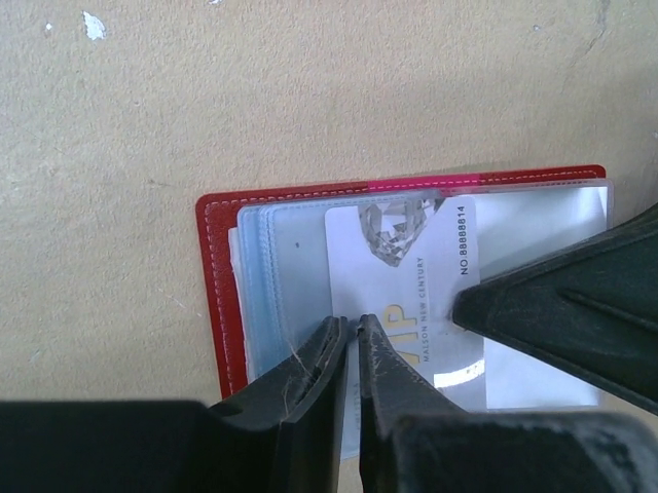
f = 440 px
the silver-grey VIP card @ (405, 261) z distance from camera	15.5 cm
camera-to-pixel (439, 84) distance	16.0 cm
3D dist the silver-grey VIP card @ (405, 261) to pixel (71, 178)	10.7 cm
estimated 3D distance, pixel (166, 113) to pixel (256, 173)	3.2 cm
